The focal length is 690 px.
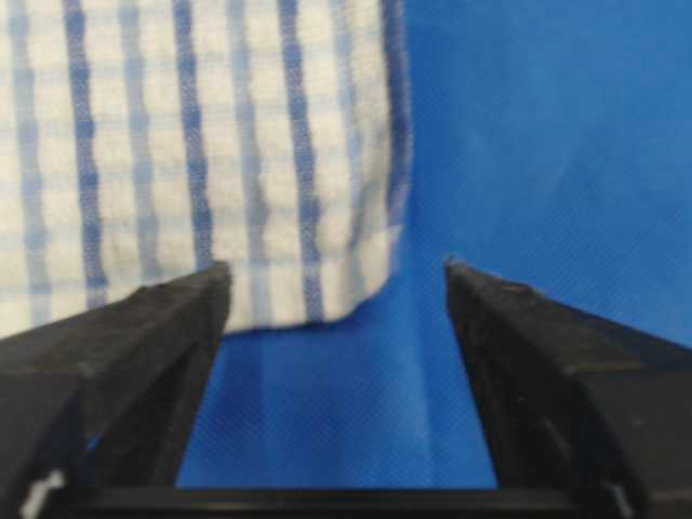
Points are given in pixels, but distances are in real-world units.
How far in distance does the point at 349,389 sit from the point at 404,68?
0.089 meters

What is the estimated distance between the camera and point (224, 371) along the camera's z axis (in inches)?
7.11

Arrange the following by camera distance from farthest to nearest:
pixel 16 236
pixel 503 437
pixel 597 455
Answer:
pixel 16 236 > pixel 503 437 > pixel 597 455

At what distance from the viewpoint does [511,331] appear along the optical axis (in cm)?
11.7

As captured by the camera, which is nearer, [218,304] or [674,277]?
[218,304]

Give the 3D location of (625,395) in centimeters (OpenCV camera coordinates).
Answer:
(3.8, 1.8, 8.9)

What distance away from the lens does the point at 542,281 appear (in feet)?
0.637

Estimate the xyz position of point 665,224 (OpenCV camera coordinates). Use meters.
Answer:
(0.097, -0.009, 0.200)

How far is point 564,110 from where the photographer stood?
19.6 cm

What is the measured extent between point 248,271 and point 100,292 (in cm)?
3.8

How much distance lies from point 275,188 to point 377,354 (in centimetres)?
5.2

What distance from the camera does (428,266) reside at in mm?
190

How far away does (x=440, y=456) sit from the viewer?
0.188 metres

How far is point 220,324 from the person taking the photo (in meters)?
0.155

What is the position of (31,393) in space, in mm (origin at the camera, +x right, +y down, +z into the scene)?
(-40, 18, 90)

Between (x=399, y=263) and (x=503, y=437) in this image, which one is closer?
(x=503, y=437)

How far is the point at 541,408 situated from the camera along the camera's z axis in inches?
4.26

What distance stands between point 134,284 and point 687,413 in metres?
0.132

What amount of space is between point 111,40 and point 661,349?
0.148 meters

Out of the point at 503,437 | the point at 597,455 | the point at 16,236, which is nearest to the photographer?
the point at 597,455

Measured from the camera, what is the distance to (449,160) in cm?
19.1

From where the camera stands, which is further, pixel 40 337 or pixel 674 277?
pixel 674 277

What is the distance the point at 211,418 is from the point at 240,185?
0.062 metres
